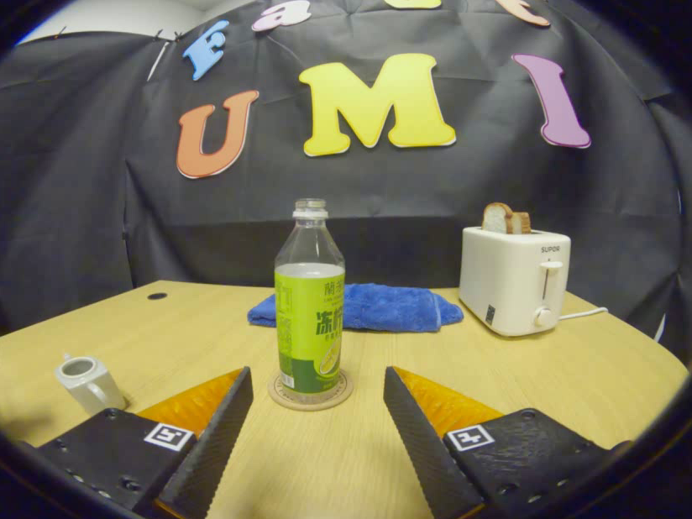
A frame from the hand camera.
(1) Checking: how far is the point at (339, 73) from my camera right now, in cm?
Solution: 53.1 cm
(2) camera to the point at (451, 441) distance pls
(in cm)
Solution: 6.5 cm
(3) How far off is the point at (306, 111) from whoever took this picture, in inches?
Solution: 22.5 in
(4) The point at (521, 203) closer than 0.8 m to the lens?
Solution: yes
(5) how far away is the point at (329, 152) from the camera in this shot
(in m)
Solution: 0.568 m
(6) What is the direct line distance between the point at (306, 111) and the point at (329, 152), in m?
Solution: 0.153 m
